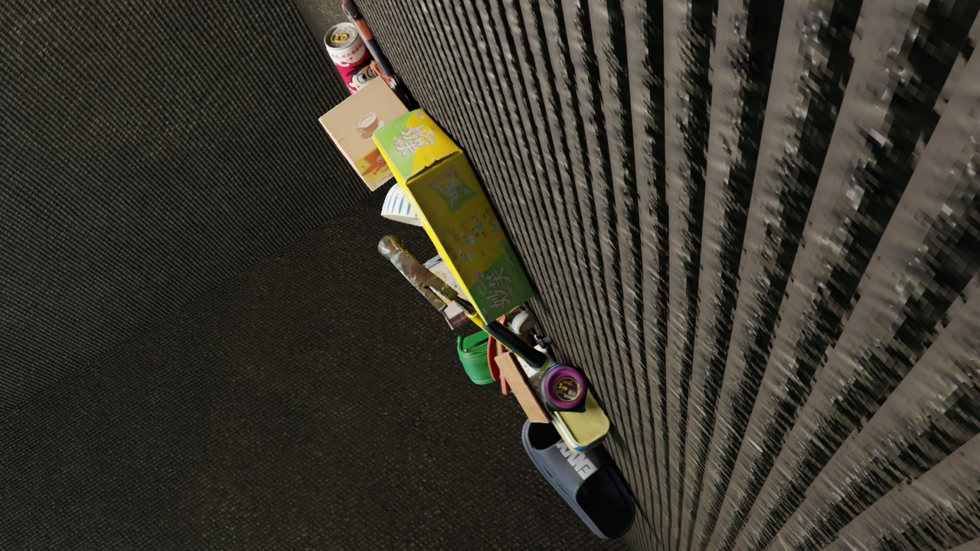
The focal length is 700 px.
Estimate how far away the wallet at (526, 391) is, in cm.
90.3
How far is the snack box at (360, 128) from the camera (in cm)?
86.8
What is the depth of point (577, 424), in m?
0.85
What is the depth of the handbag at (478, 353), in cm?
124.5
